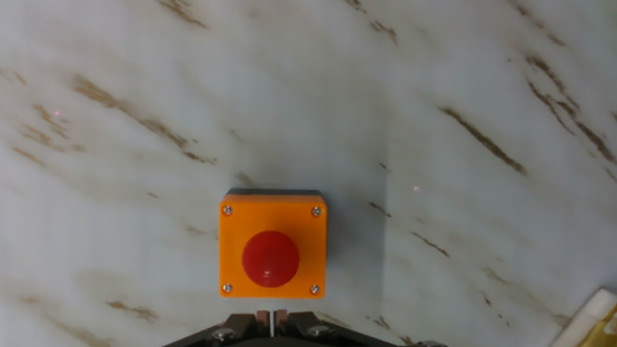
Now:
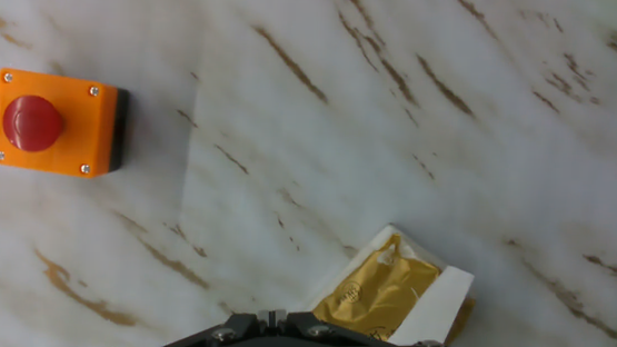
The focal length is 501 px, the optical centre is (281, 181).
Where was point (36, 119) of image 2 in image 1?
[277, 255]
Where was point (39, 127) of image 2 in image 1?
[281, 262]
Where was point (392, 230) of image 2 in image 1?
[612, 297]
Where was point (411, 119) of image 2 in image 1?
[613, 179]
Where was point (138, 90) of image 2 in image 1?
[327, 189]
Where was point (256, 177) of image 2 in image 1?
[457, 259]
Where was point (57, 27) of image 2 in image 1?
[239, 138]
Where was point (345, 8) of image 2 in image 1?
[534, 76]
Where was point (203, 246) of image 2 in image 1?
[409, 334]
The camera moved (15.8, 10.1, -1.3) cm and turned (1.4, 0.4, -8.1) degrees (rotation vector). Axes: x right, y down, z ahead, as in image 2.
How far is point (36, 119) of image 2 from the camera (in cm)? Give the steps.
Same point in image 1: (277, 255)
Lens distortion: small
Corrected for the turn = (277, 255) rotated by (-1.4, -0.4, 8.1) degrees = (262, 266)
Shift in x = 262 − 36 = 226 px
Pixels from centre = 262 − 281 = -19 px
Depth = (focal length × move right − pixels from centre × move ahead) ÷ shift = (501 × 15.8 − (-19) × (-1.3)) ÷ 226 = (7915.8 − 24.7) ÷ 226 = 7891.1 ÷ 226 = 34.9 cm
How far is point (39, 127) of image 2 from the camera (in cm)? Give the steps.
Same point in image 1: (281, 262)
Lens distortion: small
Corrected for the turn = (281, 262) rotated by (-1.4, -0.4, 8.1) degrees = (265, 274)
Shift in x = 265 − 39 = 226 px
Pixels from centre = 265 − 281 = -16 px
Depth = (focal length × move right − pixels from centre × move ahead) ÷ shift = (501 × 15.8 − (-16) × (-1.3)) ÷ 226 = (7915.8 − 20.8) ÷ 226 = 7895 ÷ 226 = 34.9 cm
